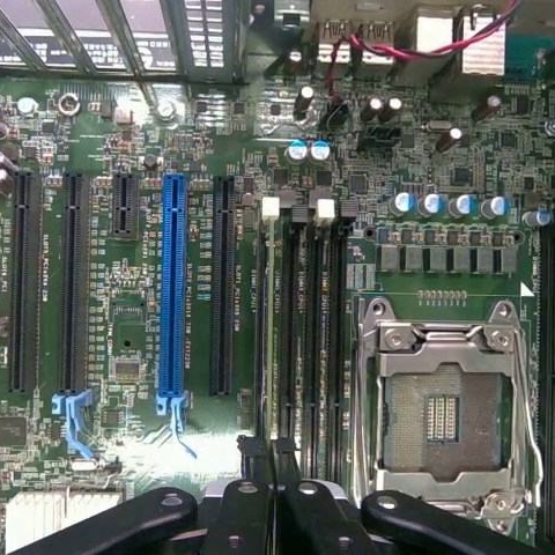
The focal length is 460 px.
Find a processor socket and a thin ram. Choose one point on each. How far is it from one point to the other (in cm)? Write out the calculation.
Processor socket: pixel (444, 399), depth ≈ 19.5 cm
Thin ram: pixel (260, 334), depth ≈ 19.4 cm
Gap in the image plane ≈ 8.4 cm
Depth gap = 19.5 - 19.4 = 0.1 cm
Total distance = √(gap in the image plane² + depth gap²) = √(8.4² + 0.1²) = 8.4 cm
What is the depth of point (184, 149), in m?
0.195
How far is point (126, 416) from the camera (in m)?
0.192
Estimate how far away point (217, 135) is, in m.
0.196
